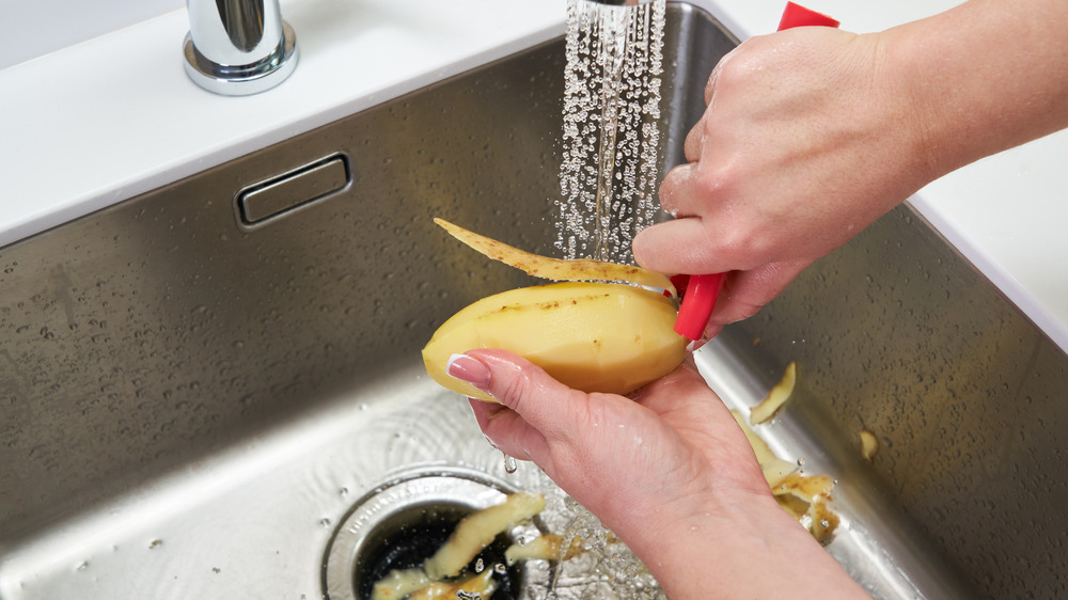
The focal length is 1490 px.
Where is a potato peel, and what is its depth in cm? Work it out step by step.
Location: (558, 264)
Edges: (434, 221), (677, 294)
Apparent size = √((677 - 434)² + (294 - 221)²) = 254 px
Physical size ≈ 11.2 cm
Distance = focal length × physical size / apparent size = 1490 × 11.2 / 254 = 65.7 cm
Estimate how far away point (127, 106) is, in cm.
70.8
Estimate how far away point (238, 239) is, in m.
0.735
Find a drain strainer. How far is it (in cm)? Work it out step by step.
Location: (421, 534)
Edges: (331, 540), (534, 525)
Apparent size = √((534 - 331)² + (540 - 525)²) = 204 px
Physical size ≈ 10.8 cm
Distance = focal length × physical size / apparent size = 1490 × 10.8 / 204 = 78.9 cm
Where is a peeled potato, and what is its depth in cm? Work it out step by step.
Location: (568, 335)
Edges: (432, 337), (684, 337)
Apparent size = 684 - 432 = 252 px
Physical size ≈ 10.9 cm
Distance = focal length × physical size / apparent size = 1490 × 10.9 / 252 = 64.4 cm
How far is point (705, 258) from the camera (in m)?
0.607
